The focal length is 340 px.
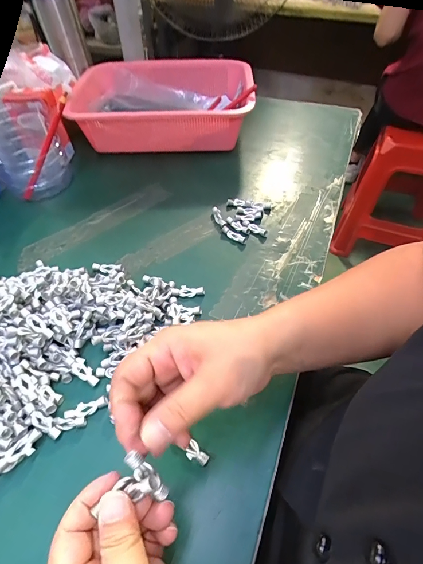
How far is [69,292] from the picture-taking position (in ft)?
1.123

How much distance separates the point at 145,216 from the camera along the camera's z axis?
47.1cm

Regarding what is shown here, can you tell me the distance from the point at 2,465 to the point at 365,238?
1403 mm

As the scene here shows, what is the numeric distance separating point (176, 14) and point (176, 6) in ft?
0.080

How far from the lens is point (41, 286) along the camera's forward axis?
34.9 centimetres

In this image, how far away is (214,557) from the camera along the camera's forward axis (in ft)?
0.773

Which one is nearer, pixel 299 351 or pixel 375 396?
pixel 375 396

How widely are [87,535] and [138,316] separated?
189 millimetres

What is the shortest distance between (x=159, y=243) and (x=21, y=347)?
0.200 meters

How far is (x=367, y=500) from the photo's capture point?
0.547ft

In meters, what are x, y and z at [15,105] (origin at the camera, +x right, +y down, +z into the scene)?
(-0.281, -0.253, 0.480)

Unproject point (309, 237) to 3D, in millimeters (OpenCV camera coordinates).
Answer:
(128, -58, 441)

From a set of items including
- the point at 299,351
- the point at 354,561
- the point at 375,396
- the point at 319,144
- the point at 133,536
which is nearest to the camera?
the point at 354,561

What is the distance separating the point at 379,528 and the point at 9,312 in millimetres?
327

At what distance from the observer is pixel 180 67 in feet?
2.015

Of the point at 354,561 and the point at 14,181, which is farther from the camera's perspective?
the point at 14,181

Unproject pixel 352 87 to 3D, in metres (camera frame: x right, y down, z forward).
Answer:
(0.853, -1.171, 2.024)

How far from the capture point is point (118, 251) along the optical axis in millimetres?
430

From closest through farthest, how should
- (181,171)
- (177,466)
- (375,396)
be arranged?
(375,396)
(177,466)
(181,171)

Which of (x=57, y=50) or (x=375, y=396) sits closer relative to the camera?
(x=375, y=396)

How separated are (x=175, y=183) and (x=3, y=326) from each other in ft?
1.027

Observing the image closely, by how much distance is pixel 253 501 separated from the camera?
10.09 inches

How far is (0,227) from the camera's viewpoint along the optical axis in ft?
1.520
